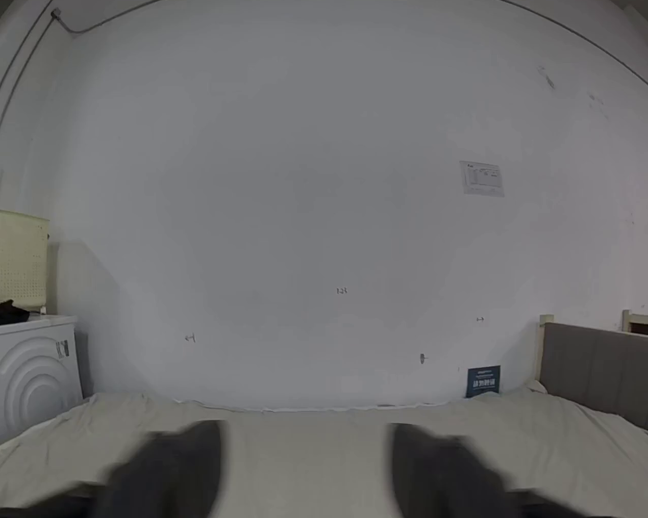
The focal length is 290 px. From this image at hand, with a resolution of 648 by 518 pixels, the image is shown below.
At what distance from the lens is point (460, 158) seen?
47.96 inches

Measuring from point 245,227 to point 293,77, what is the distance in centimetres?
78.7

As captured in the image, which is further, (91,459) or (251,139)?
(251,139)

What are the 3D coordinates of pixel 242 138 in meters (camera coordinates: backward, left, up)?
(-1.214, 0.356, 0.551)

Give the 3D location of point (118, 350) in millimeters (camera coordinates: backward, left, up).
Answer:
(-1107, 980, -410)

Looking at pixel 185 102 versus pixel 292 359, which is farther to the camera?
pixel 185 102

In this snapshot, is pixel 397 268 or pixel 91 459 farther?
pixel 397 268

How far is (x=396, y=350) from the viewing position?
111.7 centimetres

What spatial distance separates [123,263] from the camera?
45.50 inches

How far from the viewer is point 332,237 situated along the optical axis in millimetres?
1169

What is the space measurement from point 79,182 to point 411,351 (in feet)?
6.231

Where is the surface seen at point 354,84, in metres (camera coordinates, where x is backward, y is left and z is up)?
(-1.251, -0.154, 0.846)

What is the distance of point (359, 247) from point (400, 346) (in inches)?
17.16

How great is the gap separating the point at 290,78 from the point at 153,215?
91.5 centimetres

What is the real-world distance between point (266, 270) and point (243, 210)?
0.892 ft

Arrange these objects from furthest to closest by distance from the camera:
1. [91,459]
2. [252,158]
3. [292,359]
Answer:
[252,158] → [292,359] → [91,459]

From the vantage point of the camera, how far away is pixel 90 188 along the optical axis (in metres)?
1.200

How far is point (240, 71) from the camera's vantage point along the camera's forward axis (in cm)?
125.7

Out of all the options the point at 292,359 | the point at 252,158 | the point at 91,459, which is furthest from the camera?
the point at 252,158

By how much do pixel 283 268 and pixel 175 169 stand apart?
69.9cm

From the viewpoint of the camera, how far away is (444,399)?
1089 millimetres

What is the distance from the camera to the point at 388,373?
1104mm

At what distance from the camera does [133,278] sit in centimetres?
114.8
